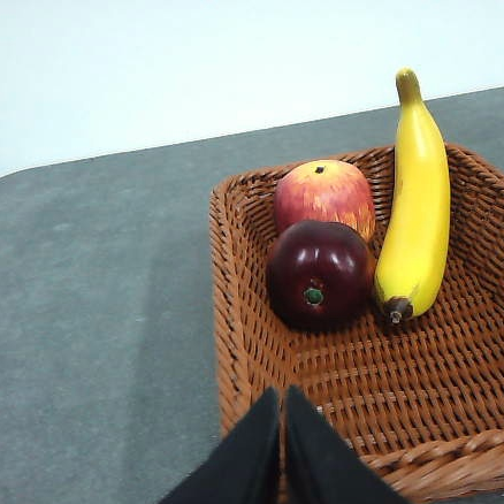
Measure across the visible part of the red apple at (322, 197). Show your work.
Actual size ≈ 6.6 cm
Opposite edges: (275, 192), (373, 203)
Size in pixels = √((373 - 275)² + (203 - 192)²) = 99 px
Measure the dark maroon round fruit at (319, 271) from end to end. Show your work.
Actual size ≈ 6.2 cm
Opposite edges: (315, 329), (324, 222)
Size in pixels = √((324 - 315)² + (329 - 222)²) = 107 px
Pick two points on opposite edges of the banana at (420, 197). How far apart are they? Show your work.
Actual size ≈ 3.6 cm
Opposite edges: (394, 195), (449, 201)
Size in pixels = √((449 - 394)² + (201 - 195)²) = 55 px
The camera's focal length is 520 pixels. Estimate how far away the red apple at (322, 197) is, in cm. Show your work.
Distance from the camera = focal length · actual size / size in pixels = 520 · 6.6 / 99 = 34.7 cm
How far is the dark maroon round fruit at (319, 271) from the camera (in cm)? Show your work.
Distance from the camera = focal length · actual size / size in pixels = 520 · 6.2 / 107 = 30.1 cm
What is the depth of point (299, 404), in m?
0.110
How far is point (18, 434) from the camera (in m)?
0.286
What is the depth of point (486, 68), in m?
0.689
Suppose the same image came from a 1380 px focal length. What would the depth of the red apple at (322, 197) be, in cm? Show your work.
Distance from the camera = focal length · actual size / size in pixels = 1380 · 6.6 / 99 = 92.0 cm
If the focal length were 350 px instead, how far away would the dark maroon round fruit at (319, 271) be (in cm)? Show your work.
Distance from the camera = focal length · actual size / size in pixels = 350 · 6.2 / 107 = 20.3 cm
